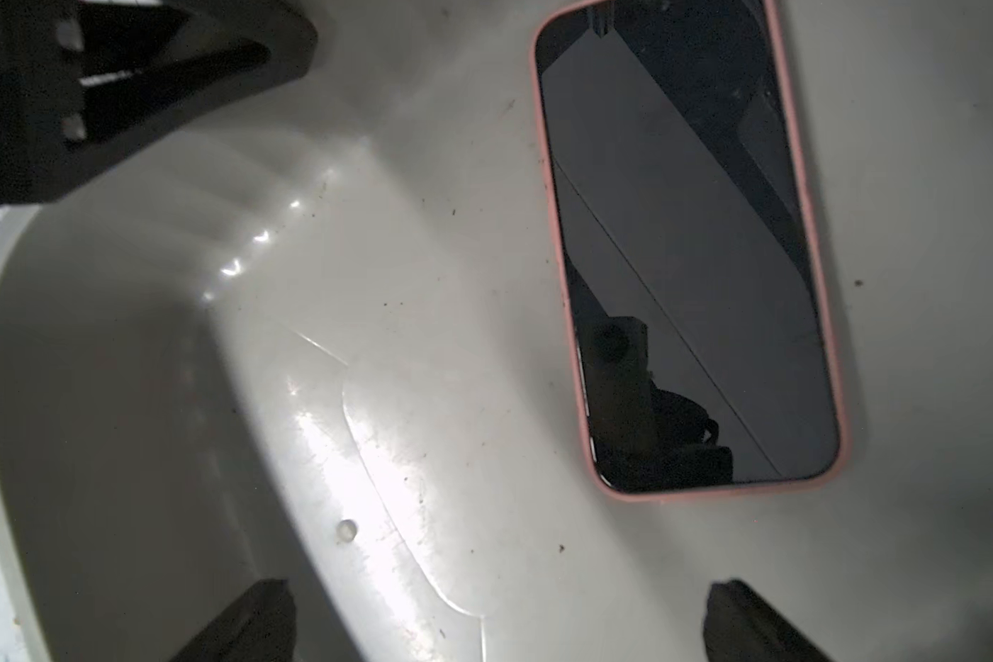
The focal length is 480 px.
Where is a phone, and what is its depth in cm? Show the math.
Location: (669, 132)
Edge pixels: (557, 250), (813, 213)
Apparent size = sqrt((813 - 557)**2 + (250 - 213)**2) = 259 px
Actual size ~ 7.8 cm
Depth = focal length * actual size / apparent size = 480 * 7.8 / 259 = 14.5 cm
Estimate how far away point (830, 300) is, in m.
0.142
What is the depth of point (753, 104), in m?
0.147
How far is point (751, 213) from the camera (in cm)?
14.6
